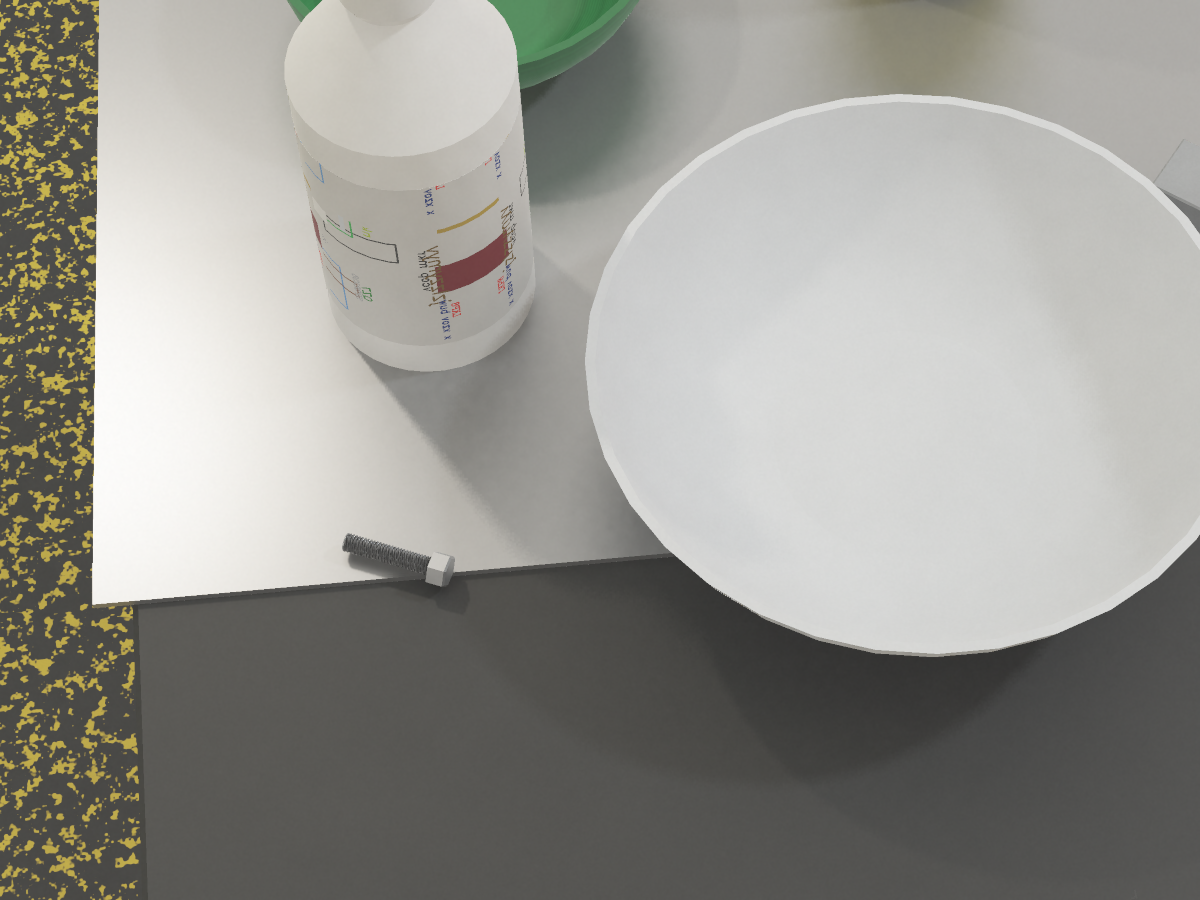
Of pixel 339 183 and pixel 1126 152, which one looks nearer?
pixel 339 183

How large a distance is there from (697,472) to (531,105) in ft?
0.530

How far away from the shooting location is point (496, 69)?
770 millimetres

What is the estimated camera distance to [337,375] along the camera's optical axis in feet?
2.819

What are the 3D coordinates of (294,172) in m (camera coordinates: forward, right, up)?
(0.901, -0.101, 0.092)

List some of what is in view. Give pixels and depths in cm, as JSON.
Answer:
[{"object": "bolt", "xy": [403, 558], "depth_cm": 81.6}]

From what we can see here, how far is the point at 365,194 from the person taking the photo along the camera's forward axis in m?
0.781

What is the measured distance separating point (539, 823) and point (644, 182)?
22.8 cm

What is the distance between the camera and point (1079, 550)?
0.804 m

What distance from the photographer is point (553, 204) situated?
89.1cm

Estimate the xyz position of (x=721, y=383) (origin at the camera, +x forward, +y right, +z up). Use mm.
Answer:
(842, 38, 21)

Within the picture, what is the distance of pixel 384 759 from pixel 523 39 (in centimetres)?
26.6

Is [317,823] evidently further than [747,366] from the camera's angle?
No

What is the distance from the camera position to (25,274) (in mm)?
2024

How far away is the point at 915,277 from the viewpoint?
2.827ft

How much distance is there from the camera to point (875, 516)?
0.823 m

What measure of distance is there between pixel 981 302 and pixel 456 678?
20.6 centimetres
